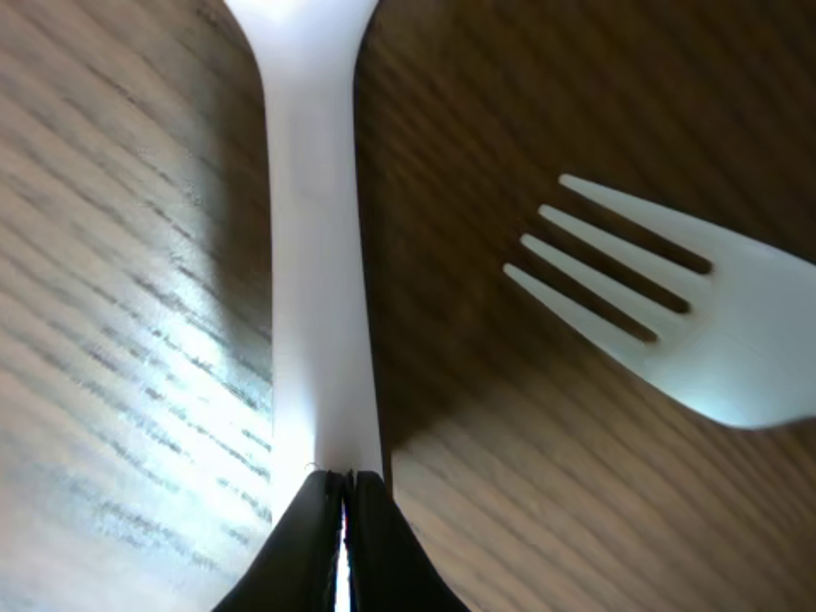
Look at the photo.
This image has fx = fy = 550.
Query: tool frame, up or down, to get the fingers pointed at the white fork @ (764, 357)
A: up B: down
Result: A
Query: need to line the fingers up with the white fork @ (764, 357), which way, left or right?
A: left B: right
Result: B
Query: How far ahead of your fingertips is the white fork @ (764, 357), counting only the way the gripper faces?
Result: 6 mm.
